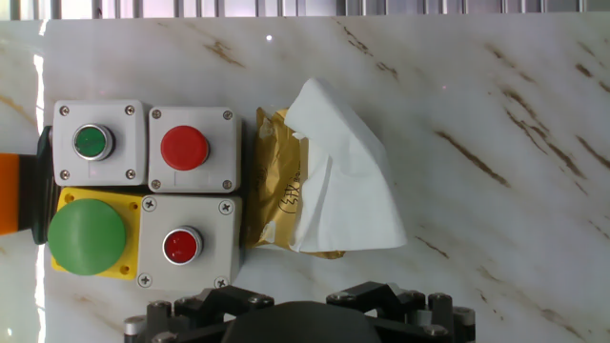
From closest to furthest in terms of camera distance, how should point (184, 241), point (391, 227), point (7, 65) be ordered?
point (391, 227) < point (184, 241) < point (7, 65)

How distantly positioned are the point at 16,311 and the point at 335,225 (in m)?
0.33

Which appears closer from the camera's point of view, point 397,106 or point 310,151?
point 310,151

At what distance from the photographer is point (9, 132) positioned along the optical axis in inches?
16.25

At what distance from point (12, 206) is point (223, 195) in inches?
7.33

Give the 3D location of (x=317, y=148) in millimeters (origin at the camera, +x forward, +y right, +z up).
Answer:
(331, 8, 15)

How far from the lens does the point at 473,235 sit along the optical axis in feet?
1.39

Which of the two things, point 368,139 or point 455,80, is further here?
point 455,80

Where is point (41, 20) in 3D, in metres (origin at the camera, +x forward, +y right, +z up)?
(0.415, -0.256, 0.142)

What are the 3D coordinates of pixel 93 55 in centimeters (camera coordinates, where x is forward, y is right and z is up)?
(41.6, -20.6, 10.8)

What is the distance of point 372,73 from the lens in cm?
42.1

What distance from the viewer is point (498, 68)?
16.68 inches

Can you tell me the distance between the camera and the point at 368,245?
11.62 inches

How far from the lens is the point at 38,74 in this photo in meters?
0.41

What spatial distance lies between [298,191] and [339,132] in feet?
0.27

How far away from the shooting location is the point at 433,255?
42.1cm

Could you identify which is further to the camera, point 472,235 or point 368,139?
point 472,235

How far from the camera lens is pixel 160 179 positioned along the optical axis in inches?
13.71

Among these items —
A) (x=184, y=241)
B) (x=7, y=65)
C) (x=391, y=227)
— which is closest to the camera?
(x=391, y=227)

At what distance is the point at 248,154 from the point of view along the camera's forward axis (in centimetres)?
40.8

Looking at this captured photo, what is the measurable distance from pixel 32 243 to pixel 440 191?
1.299 ft

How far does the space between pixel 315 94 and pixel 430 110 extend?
176mm

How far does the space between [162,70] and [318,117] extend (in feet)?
0.66
